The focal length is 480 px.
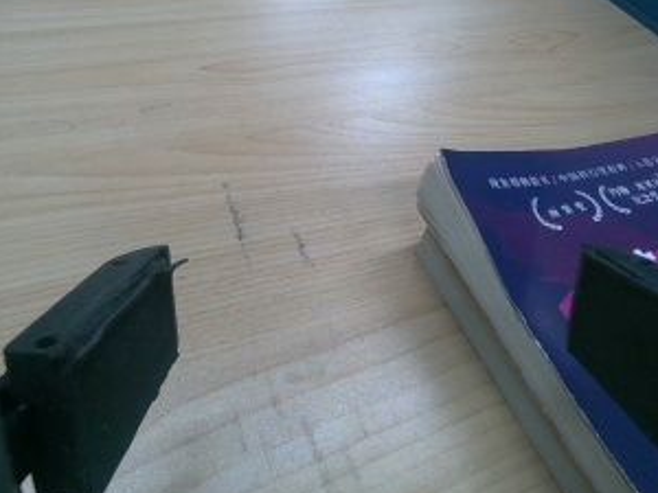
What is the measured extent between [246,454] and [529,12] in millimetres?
339

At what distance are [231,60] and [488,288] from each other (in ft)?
0.583

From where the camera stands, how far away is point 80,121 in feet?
0.662

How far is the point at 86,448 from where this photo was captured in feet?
0.204

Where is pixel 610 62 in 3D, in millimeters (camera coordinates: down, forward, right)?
(-119, 307, 182)

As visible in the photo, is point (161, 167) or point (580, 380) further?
point (161, 167)

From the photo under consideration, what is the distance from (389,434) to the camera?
0.145 metres

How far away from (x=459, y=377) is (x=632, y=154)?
119mm

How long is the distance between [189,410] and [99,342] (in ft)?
0.275

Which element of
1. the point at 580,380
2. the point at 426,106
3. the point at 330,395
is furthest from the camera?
the point at 426,106

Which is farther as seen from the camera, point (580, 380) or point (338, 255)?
point (338, 255)

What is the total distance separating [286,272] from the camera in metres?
0.173

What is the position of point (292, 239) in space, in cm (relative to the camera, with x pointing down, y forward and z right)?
(-0.3, 18.2, -1.4)

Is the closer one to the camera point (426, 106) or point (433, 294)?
point (433, 294)

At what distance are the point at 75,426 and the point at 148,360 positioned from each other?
2.0cm

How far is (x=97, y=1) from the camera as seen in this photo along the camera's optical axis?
0.258 meters

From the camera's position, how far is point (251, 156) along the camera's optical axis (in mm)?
205

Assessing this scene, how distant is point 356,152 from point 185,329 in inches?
4.39

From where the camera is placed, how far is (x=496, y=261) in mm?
141

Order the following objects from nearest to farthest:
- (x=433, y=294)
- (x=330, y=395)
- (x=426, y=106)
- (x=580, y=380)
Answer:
(x=580, y=380) < (x=330, y=395) < (x=433, y=294) < (x=426, y=106)

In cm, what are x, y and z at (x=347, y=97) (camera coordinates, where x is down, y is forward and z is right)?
(-7.6, 24.1, 0.9)

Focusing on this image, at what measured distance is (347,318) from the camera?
166 millimetres

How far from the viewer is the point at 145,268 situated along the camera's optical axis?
0.270 feet
